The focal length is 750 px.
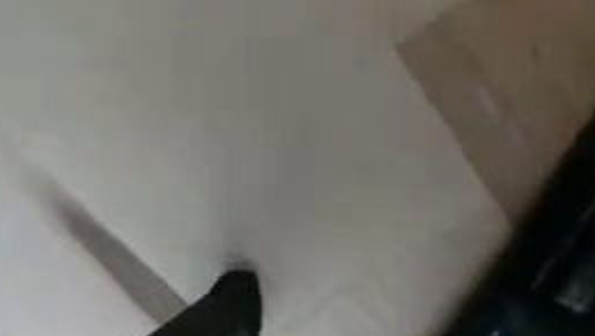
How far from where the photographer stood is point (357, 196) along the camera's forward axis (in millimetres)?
86

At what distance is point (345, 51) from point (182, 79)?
17 mm

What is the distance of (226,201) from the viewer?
8.4 centimetres

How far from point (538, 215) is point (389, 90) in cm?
2.8

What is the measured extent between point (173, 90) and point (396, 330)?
0.150 feet

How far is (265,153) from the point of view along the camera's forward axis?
0.267 feet

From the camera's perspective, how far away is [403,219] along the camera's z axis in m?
0.089

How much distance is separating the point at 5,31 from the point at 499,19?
48 millimetres

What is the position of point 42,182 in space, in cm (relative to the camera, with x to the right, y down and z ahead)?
(-2.7, 0.2, 8.0)

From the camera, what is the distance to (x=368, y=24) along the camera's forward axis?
75 mm

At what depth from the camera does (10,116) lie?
0.076m

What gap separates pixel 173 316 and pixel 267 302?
1.2 cm

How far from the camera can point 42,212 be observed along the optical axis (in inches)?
3.23

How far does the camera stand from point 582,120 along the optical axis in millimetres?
85

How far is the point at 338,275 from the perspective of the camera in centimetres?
9.3

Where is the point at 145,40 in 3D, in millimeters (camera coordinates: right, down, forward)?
(-15, -12, 73)

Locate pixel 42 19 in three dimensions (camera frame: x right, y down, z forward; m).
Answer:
(-0.024, -0.014, 0.071)

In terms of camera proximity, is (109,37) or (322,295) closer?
(109,37)

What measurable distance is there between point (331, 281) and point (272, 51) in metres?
0.032

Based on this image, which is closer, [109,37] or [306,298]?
[109,37]
